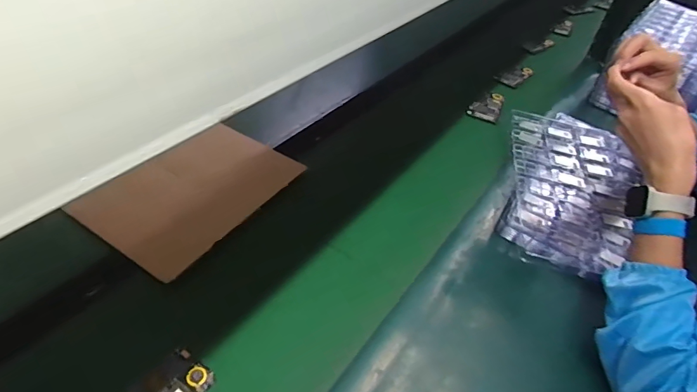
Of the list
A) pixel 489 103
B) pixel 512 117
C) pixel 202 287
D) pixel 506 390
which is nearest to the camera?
pixel 506 390

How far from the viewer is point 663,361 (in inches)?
18.03

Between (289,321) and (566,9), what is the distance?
1.493 m

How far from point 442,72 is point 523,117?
0.238 m

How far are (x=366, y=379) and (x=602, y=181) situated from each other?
1.809 ft

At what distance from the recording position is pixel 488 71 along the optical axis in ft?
3.383

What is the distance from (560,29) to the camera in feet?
4.362

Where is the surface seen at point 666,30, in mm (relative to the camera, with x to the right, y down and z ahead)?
(706, -366, 960)

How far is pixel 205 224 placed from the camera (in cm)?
65.7

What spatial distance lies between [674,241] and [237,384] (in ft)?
1.684

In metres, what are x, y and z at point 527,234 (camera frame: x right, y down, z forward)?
(0.269, 0.058, 0.652)

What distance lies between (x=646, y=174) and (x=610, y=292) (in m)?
0.152

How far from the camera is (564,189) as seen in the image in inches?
28.92

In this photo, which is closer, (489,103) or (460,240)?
(460,240)

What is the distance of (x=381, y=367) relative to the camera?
1.665 ft

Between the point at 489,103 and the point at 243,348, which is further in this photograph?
the point at 489,103

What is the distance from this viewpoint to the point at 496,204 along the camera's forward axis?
2.387ft

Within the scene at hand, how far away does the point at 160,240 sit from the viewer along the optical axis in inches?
24.84

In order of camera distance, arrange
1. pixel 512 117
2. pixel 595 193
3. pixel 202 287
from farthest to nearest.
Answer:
1. pixel 512 117
2. pixel 595 193
3. pixel 202 287

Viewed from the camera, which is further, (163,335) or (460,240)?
(460,240)

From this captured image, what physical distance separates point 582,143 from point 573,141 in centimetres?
1.8

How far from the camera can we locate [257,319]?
1.779ft

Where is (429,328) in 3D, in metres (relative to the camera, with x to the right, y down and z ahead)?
(0.104, 0.170, 0.559)
